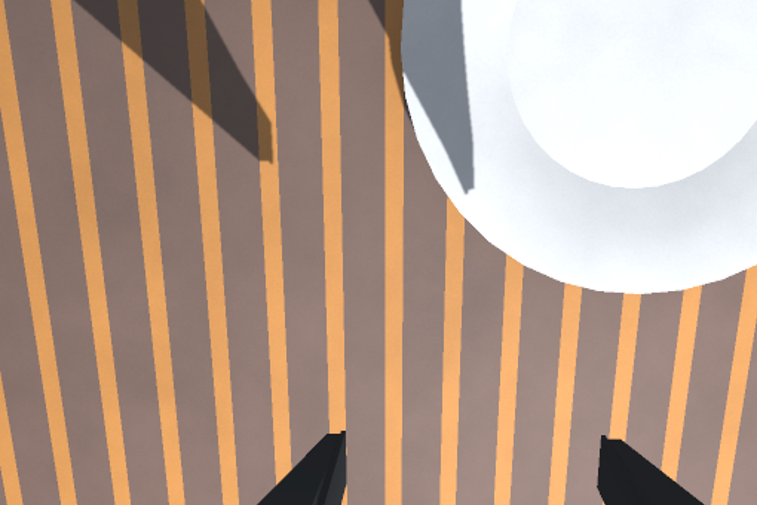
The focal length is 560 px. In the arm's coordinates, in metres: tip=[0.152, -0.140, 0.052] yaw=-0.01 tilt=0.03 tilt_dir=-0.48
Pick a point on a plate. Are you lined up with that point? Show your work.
Plate: at (628, 49)
Spot straight below the gripper: (448, 315)
Offset right in the image ~ 0.066 m
Offset up in the image ~ 0.106 m
Image right, in the arm's axes = (cos(yaw), sin(yaw)) = (cos(-0.01), sin(-0.01)) = (1.000, -0.010)
Image up, in the arm's axes = (-sin(yaw), cos(yaw)) = (0.010, 1.000)
Move = offset right * image right + offset up * image up = 0.066 * (1.000, -0.010) + 0.106 * (0.010, 1.000) = (0.067, 0.105) m
Goal = tip + move = (0.152, -0.140) + (0.067, 0.105) = (0.219, -0.035) m
Distance to move = sqrt(0.067**2 + 0.105**2) = 0.125 m
Lined up (within 0.02 m)? 0.125 >= 0.02, so no
